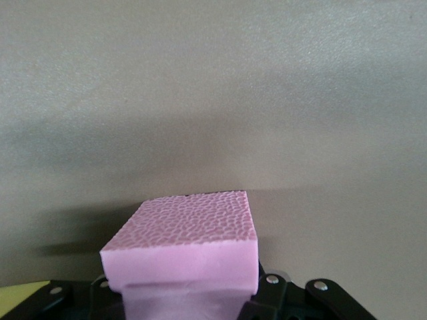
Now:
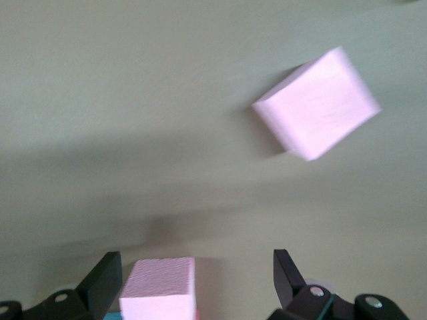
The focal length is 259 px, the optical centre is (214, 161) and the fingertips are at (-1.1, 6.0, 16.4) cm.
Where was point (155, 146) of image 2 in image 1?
out of view
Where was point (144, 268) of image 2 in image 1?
[157, 207]
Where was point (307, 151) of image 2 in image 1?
out of view
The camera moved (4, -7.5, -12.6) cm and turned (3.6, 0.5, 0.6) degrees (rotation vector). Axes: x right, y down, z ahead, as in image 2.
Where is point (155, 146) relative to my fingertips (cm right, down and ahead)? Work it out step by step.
In image 1: out of view, so can't triangulate
Depth ≈ 25.6 cm
Right of the camera = (x − centre x) × depth ÷ focal length = (155 − 214) × 25.6 ÷ 259 = -5.8 cm
Down from the camera = (y − centre y) × depth ÷ focal length = (146 − 161) × 25.6 ÷ 259 = -1.5 cm
From the fingertips = (right, down, depth) − fingertips = (-5.8, -1.5, 25.6) − (-1.1, 6.0, 16.4) = (-4.7, -7.5, 9.2) cm
Between the fingers? no
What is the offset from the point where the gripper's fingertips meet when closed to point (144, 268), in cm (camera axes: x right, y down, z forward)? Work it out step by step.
In image 1: (157, 207)
Lens distortion: small
Corrected for the turn = (157, 207) rotated by (-3.6, -0.5, -0.6) degrees = (154, 225)
Parallax in y = 225 − 268 = -43 px
Pixels from centre = 225 − 161 = 64 px
Depth = (focal length × move down − pixels from centre × move ahead) ÷ parallax = (259 × (-7.5) − 64 × (-12.6)) ÷ (-43) = (-1942.5 − (-806.4)) ÷ (-43) = -1136.1 ÷ (-43) = 26.4 cm
Right of the camera ≈ -7.2 cm
Down from the camera ≈ 11.0 cm
From the fingertips = (right, down, depth) − fingertips = (-7.2, 11.0, 26.4) − (-1.1, 6.0, 16.4) = (-6.1, 5.0, 10.0) cm
Between the fingers? no
